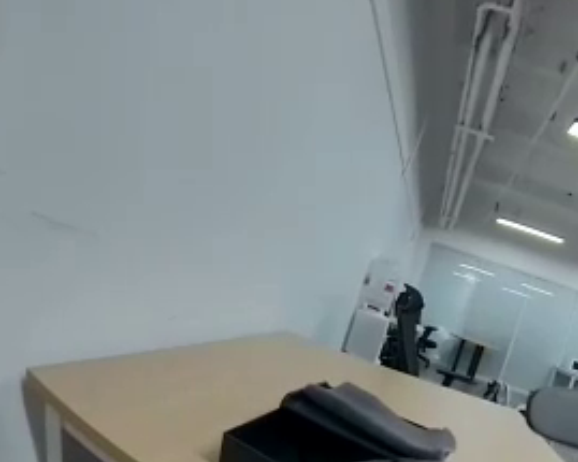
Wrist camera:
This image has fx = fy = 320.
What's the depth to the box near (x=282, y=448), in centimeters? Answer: Looks like 41.2 cm.
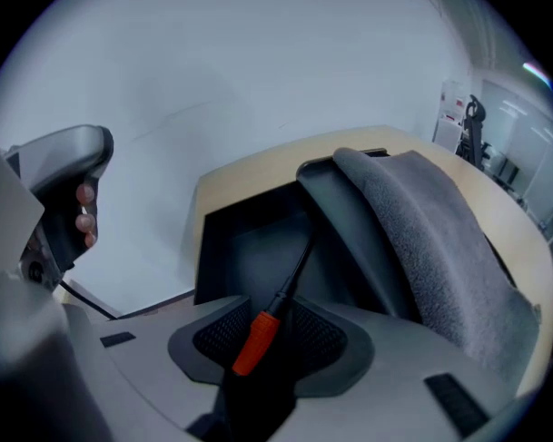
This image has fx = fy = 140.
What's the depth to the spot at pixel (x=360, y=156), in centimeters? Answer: Looks like 13.7 cm.
